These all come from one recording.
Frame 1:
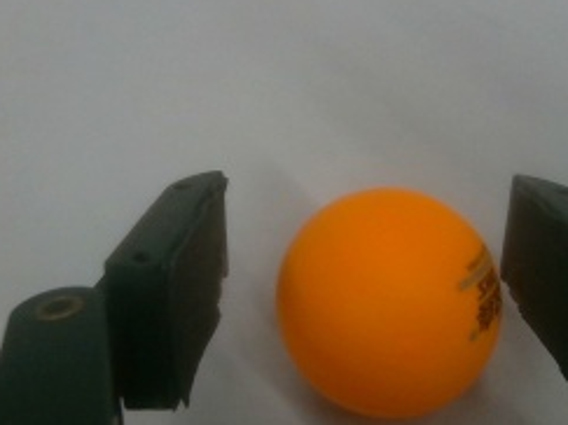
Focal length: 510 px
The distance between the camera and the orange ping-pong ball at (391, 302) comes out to 8.2 centimetres.
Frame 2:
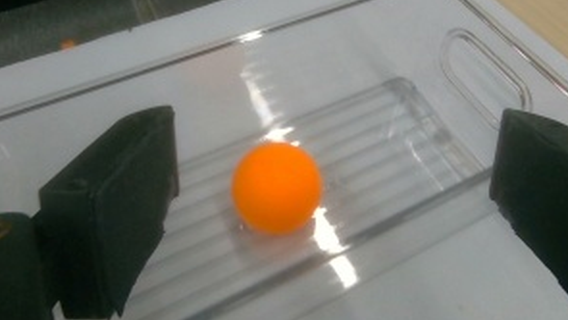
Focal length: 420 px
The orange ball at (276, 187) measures 3.9 centimetres across.
